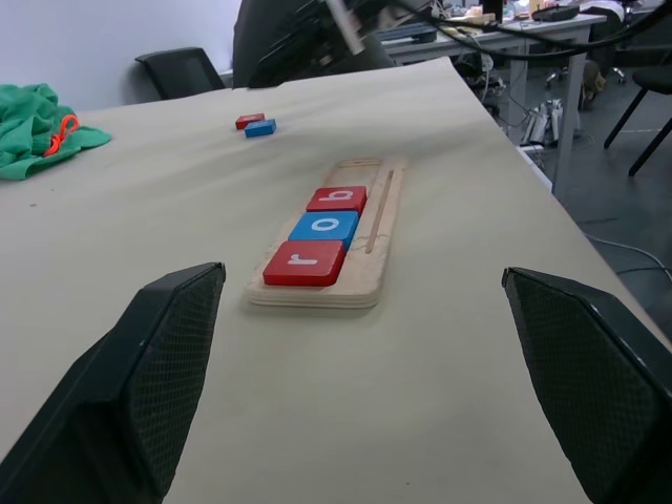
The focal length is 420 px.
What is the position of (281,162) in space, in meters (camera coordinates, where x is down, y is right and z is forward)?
(-0.078, -0.045, 0.349)

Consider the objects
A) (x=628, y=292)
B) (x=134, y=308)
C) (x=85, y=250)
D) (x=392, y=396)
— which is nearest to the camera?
(x=134, y=308)

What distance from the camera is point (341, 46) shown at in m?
0.337

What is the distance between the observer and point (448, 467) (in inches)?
4.20

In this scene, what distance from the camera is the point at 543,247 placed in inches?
7.63

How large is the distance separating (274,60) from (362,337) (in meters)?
0.304

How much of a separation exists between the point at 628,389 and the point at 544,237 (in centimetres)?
15.4

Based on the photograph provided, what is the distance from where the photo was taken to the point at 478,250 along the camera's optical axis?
7.85 inches

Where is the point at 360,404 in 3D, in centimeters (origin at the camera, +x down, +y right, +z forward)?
(4.8, 0.8, 13.1)

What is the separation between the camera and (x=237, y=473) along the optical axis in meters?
0.109

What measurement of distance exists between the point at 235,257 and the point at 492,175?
172 millimetres

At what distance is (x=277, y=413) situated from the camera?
0.132 m

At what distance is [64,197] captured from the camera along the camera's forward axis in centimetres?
35.3

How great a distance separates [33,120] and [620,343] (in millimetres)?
583

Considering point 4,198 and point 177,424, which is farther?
point 4,198

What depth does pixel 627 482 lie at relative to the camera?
0.062 m

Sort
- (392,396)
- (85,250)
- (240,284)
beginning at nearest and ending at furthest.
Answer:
(392,396), (240,284), (85,250)

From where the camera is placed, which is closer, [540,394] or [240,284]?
[540,394]

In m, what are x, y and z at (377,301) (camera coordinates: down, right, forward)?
(0.020, 0.018, 0.174)

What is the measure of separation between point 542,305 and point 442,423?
0.174ft

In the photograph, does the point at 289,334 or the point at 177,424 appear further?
the point at 289,334

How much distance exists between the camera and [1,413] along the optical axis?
0.484 ft
